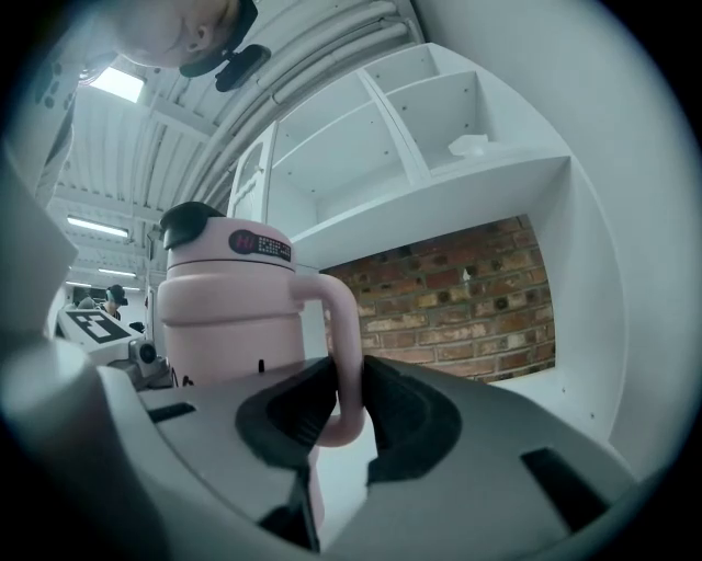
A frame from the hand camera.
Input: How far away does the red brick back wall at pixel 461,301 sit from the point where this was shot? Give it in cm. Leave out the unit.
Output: 42.9
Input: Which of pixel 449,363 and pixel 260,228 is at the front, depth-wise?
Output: pixel 260,228
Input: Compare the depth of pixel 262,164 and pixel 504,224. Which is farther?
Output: pixel 262,164
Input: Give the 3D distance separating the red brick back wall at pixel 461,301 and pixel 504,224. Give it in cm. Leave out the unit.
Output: 27.4
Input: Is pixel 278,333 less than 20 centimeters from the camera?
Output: Yes.
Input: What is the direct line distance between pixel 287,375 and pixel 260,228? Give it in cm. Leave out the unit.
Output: 8.6
